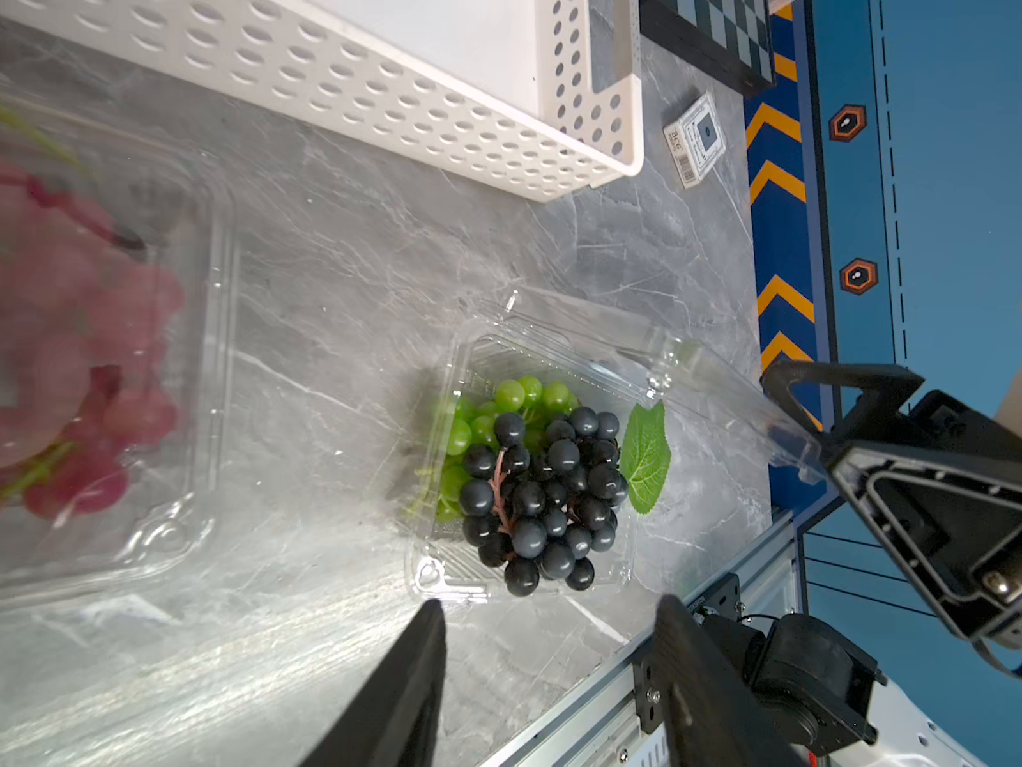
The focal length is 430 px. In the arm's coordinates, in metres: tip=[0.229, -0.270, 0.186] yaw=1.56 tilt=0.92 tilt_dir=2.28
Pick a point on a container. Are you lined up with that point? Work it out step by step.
Container: at (114, 190)
Where the gripper would land, going straight down: (318, 506)
Error right in the image ~ -0.079 m
Error up in the image ~ 0.126 m
Image right, in the arm's axes = (cos(yaw), sin(yaw)) = (cos(1.56), sin(1.56)) = (0.011, 1.000)
Image up, in the arm's axes = (-sin(yaw), cos(yaw)) = (-1.000, 0.011)
Move = error right * image right + error up * image up = -0.079 * (0.011, 1.000) + 0.126 * (-1.000, 0.011) = (-0.127, -0.078) m
Target = tip + move = (0.229, -0.270) + (-0.127, -0.078) = (0.102, -0.348) m
Distance to move = sqrt((-0.127)**2 + (-0.078)**2) = 0.149 m
Lined up (within 0.02 m)? 0.149 >= 0.02, so no
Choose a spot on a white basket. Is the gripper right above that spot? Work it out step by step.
White basket: at (293, 57)
Where the gripper would land, going straight down: (318, 506)
Error right in the image ~ -0.031 m
Error up in the image ~ 0.176 m
Image right, in the arm's axes = (cos(yaw), sin(yaw)) = (cos(1.56), sin(1.56)) = (0.011, 1.000)
Image up, in the arm's axes = (-sin(yaw), cos(yaw)) = (-1.000, 0.011)
Move = error right * image right + error up * image up = -0.031 * (0.011, 1.000) + 0.176 * (-1.000, 0.011) = (-0.176, -0.029) m
Target = tip + move = (0.229, -0.270) + (-0.176, -0.029) = (0.053, -0.299) m
Distance to move = sqrt((-0.176)**2 + (-0.029)**2) = 0.178 m
Lined up (within 0.02 m)? 0.178 >= 0.02, so no
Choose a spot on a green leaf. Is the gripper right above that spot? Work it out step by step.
Green leaf: at (646, 449)
Where the gripper would land, going straight down: (318, 506)
Error right in the image ~ 0.192 m
Error up in the image ~ 0.020 m
Image right, in the arm's axes = (cos(yaw), sin(yaw)) = (cos(1.56), sin(1.56)) = (0.011, 1.000)
Image up, in the arm's axes = (-sin(yaw), cos(yaw)) = (-1.000, 0.011)
Move = error right * image right + error up * image up = 0.192 * (0.011, 1.000) + 0.020 * (-1.000, 0.011) = (-0.018, 0.192) m
Target = tip + move = (0.229, -0.270) + (-0.018, 0.192) = (0.211, -0.078) m
Distance to move = sqrt((-0.018)**2 + 0.192**2) = 0.193 m
Lined up (within 0.02 m)? 0.193 >= 0.02, so no
